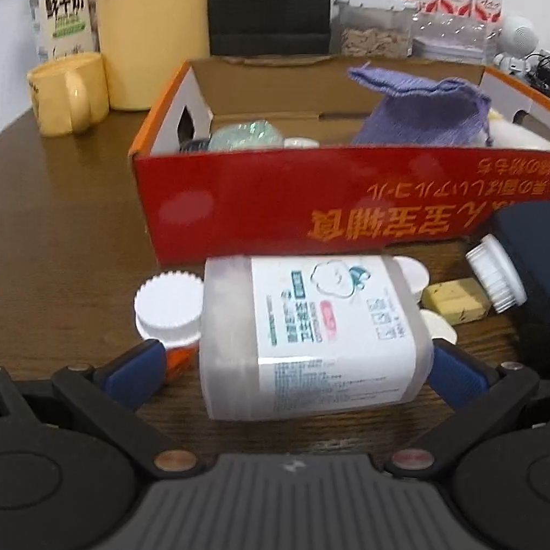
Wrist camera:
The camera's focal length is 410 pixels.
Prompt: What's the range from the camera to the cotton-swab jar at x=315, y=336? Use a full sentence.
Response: From where the picture was taken, the cotton-swab jar at x=315, y=336 is about 14 cm away.

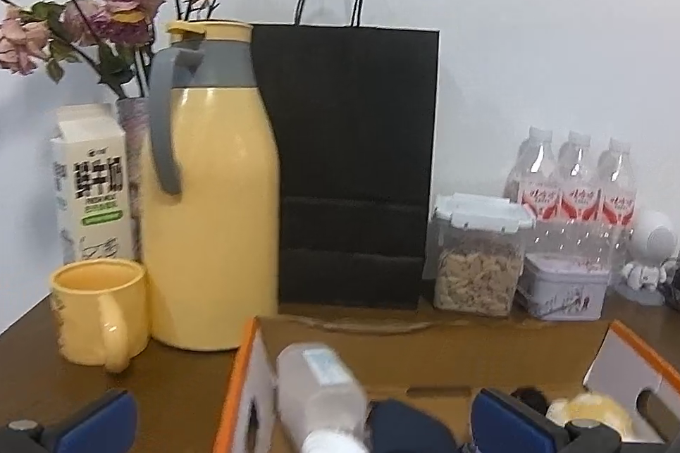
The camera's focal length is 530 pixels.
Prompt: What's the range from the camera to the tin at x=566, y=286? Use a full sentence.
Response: From where the picture was taken, the tin at x=566, y=286 is about 59 cm away.

